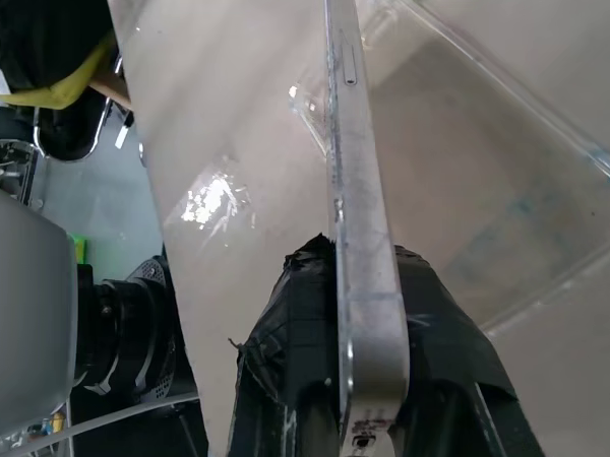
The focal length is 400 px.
Question: Range to the case near (512, 173) in centimeters? Leave out the unit.
Answer: 11.1

Question: Camera distance of the spot at pixel (476, 112) in centimeters? Leave out the unit.
Answer: 12.1

Question: From the camera's point of view, how much farther is the spot at pixel (126, 305) than the spot at pixel (533, 271) in centimeters? Leave out the unit.
Answer: 20.9

Question: From this vantage point, how far off is the spot at pixel (60, 239) in centimeters? Leave out the unit.
Answer: 28.1

Question: What's the distance from my viewpoint to the spot at pixel (288, 83) in centimeters? Leave out the unit.
Answer: 18.3

Question: how far past the spot at pixel (432, 96) is the spot at pixel (164, 69), depth-wise
In centimeters, please. Leave out the unit.
Answer: 13.4

Question: What's the length of the vector from the spot at pixel (288, 83) to the case near (512, 173) in centimeters? Leave out the unit.
Answer: 11.0

Question: Please determine how far apart the spot at pixel (476, 112) and the spot at pixel (164, 69) are. In centimeters, please. Leave out the unit.
Answer: 21.8

